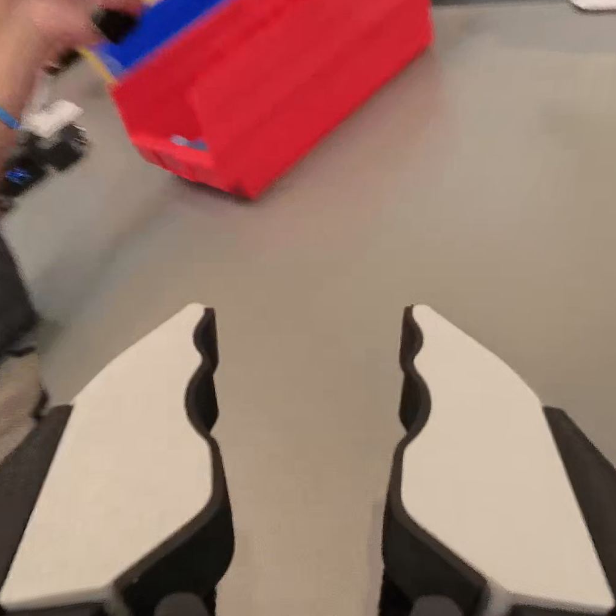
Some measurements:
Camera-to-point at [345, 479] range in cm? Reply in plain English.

Seen from the camera, the point at [345, 479] lies at a depth of 23.0cm.

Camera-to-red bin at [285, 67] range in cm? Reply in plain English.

Seen from the camera, the red bin at [285, 67] lies at a depth of 42.7cm.

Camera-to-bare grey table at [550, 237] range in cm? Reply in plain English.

Seen from the camera, the bare grey table at [550, 237] lies at a depth of 28.3cm.

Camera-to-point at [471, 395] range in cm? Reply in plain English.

Seen from the camera, the point at [471, 395] lies at a depth of 9.2cm.

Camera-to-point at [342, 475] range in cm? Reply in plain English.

Seen from the camera, the point at [342, 475] lies at a depth of 23.2cm.

